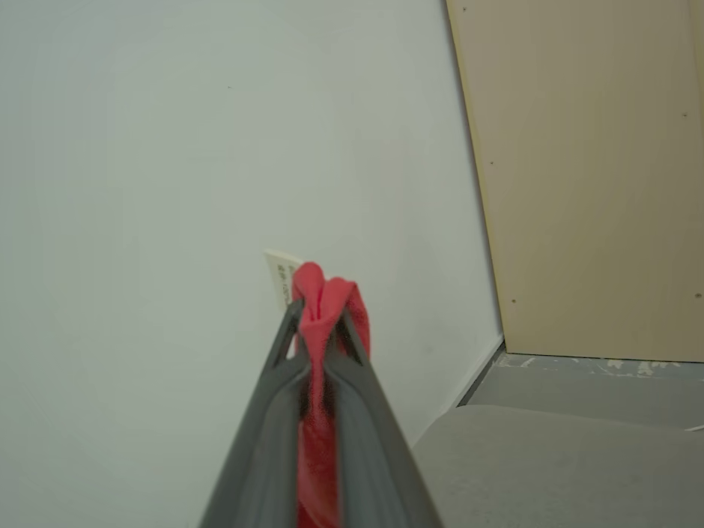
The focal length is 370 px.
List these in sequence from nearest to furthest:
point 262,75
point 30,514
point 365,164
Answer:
1. point 30,514
2. point 262,75
3. point 365,164

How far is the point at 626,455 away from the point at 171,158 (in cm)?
67.5

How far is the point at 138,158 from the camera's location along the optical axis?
436 millimetres

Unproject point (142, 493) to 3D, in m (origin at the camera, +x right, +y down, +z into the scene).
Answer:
(-0.261, 0.289, 0.434)

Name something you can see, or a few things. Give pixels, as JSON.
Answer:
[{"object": "beige wooden board", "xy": [615, 183]}]

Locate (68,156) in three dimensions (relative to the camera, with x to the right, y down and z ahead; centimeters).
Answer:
(-32.0, -12.2, 37.4)

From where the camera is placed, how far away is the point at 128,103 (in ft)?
1.393

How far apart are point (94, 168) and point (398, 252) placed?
0.683 meters

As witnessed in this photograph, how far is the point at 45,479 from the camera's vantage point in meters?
0.352

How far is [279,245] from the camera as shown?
618 mm

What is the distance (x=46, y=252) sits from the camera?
35.8 cm

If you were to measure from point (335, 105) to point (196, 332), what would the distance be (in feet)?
1.717

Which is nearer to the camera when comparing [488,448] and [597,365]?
[488,448]

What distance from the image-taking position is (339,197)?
753 millimetres

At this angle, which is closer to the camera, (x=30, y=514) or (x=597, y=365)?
(x=30, y=514)

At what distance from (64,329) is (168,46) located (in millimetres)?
390

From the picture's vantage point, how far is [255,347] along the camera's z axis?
0.578m

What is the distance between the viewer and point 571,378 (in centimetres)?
131.2
